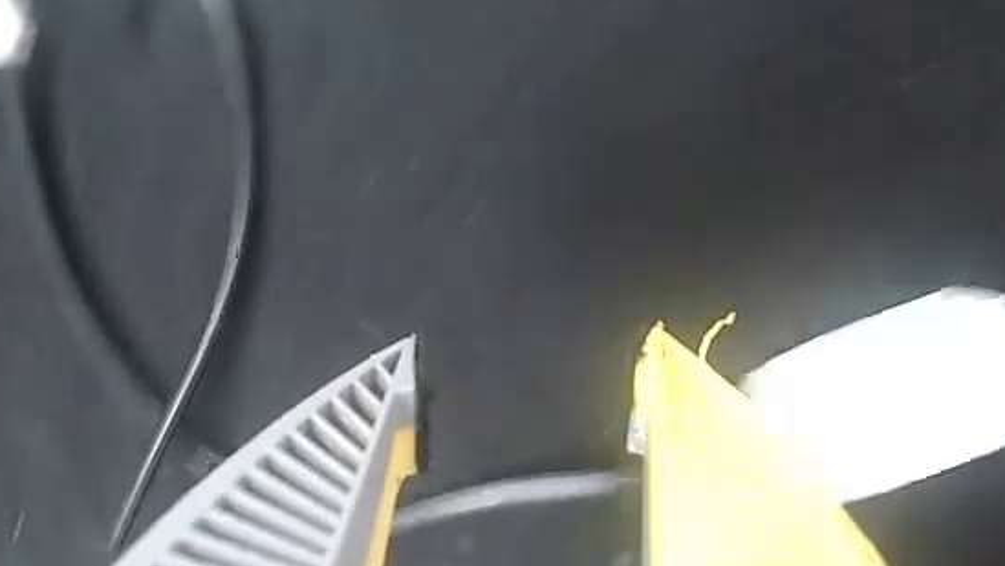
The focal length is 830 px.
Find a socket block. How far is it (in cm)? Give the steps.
Pixel: (897, 389)
Edges: (871, 315), (933, 476)
Apparent size = sqrt((933 - 871)**2 + (476 - 315)**2) = 173 px
Real size ~ 3.3 cm
Distance from the camera = focal length * real size / apparent size = 830 * 3.3 / 173 = 15.8 cm
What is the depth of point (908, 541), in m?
0.18
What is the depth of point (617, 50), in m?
0.19
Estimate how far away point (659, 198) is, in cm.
18.5
